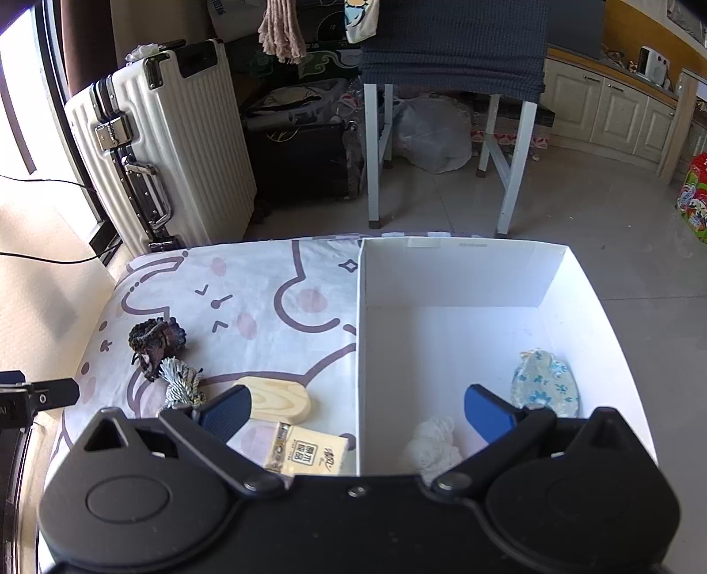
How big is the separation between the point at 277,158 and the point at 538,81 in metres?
0.663

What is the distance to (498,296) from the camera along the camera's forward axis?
0.418 m

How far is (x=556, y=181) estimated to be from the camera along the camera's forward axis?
1.017 m

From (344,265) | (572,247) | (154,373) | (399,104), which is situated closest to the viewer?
(154,373)

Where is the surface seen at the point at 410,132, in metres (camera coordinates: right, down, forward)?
(0.160, -0.565, 0.954)

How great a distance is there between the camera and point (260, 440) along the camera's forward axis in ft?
1.069

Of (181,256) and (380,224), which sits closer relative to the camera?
(181,256)

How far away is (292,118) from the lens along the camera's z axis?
0.752 metres

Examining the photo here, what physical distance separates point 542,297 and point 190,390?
474mm

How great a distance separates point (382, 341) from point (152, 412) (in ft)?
1.031

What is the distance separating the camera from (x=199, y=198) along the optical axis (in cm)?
52.4

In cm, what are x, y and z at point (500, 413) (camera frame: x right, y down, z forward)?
(4.3, 3.3, 9.0)

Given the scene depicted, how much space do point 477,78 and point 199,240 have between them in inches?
24.54

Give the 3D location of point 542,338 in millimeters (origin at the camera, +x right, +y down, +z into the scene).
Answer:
(247, 44, 396)

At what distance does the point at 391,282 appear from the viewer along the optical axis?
0.402 m

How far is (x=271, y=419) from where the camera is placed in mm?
333

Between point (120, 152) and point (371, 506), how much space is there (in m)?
0.628

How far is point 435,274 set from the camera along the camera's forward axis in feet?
1.291

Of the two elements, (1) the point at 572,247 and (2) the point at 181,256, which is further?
(1) the point at 572,247

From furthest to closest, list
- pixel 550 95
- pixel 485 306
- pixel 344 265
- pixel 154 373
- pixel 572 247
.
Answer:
pixel 550 95
pixel 572 247
pixel 344 265
pixel 485 306
pixel 154 373

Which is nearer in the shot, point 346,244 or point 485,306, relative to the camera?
point 485,306

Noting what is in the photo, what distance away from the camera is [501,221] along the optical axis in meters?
0.747

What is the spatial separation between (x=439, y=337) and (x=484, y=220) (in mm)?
581
